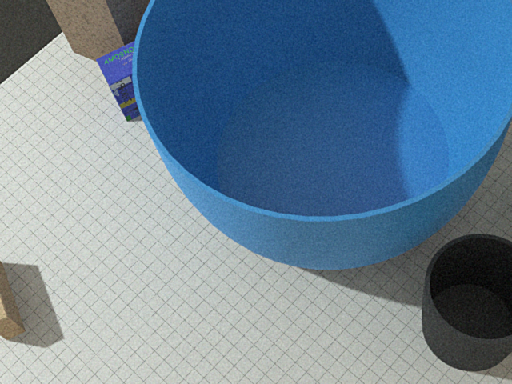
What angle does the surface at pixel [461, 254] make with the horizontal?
88 deg

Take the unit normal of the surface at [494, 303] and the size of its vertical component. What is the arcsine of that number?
90 deg

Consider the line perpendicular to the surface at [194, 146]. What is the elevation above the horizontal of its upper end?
21 deg

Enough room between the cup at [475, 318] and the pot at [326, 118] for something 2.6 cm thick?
No

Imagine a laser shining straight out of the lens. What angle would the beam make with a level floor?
62 deg

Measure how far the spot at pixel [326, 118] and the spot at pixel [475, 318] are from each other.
19.5 cm

